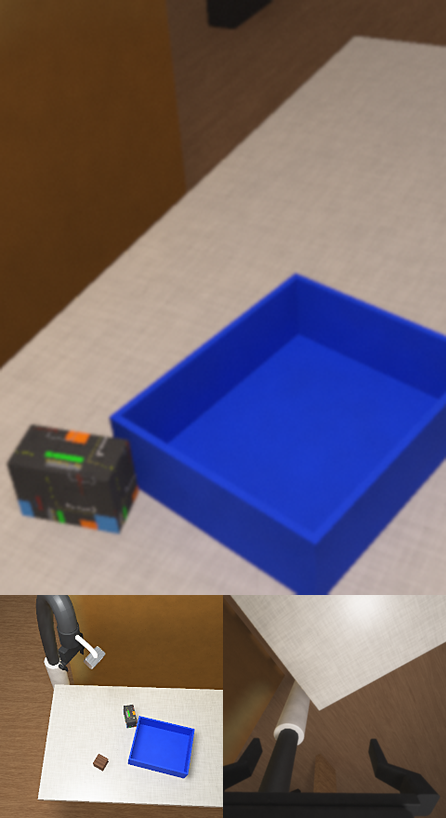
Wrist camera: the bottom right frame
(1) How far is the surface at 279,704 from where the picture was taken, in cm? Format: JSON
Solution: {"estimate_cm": 140.5}
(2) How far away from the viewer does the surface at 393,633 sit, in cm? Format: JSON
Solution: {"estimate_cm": 38.7}
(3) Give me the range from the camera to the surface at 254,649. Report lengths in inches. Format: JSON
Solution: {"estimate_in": 40.7}
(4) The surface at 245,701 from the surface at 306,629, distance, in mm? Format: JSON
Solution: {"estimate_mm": 522}
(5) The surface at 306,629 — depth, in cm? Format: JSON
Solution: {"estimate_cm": 37.1}
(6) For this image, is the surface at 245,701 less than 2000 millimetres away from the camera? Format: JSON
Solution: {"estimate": true}
